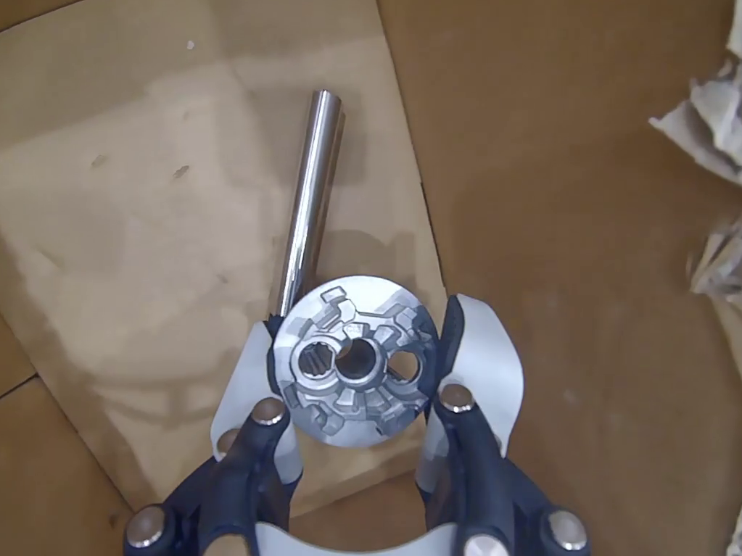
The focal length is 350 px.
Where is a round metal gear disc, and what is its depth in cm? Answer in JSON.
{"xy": [336, 345], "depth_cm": 10.6}
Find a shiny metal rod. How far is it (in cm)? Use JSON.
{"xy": [326, 116], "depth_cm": 14.8}
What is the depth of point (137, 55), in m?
0.139
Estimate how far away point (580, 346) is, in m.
0.107
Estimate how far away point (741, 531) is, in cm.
7.0
